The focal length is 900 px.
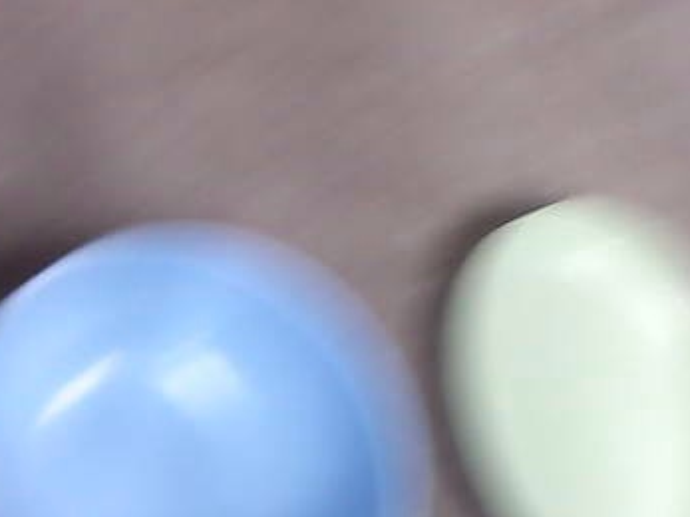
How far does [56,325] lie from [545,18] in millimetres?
350

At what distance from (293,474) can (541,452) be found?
5.09 inches

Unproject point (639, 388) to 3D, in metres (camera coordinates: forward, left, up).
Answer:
(0.435, -0.144, -0.064)

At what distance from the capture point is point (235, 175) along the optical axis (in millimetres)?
363

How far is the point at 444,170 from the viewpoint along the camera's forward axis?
427 millimetres

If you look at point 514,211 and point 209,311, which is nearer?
point 209,311

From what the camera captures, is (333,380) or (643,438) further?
(643,438)

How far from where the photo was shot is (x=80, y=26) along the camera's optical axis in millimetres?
350

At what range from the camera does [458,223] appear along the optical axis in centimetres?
42.0

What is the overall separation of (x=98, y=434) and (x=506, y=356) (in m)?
0.182

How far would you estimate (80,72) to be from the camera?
34.2cm

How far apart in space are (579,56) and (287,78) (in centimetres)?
20.4

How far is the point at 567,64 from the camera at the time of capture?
20.14 inches

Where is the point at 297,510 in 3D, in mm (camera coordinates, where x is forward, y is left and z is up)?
(308, 17, -87)

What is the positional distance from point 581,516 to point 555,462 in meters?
0.026

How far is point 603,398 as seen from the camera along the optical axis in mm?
419

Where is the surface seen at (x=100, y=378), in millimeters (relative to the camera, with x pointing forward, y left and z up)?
(301, 81, -40)

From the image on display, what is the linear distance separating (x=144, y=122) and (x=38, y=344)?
112 millimetres

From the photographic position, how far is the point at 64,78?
13.31 inches

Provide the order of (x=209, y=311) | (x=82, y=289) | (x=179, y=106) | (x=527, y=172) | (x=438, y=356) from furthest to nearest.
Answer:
(x=527, y=172) → (x=438, y=356) → (x=179, y=106) → (x=209, y=311) → (x=82, y=289)

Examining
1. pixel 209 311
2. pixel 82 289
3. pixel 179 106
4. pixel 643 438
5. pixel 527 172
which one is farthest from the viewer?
pixel 527 172

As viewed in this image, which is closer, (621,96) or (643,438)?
(643,438)

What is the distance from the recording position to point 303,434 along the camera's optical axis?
1.039 ft
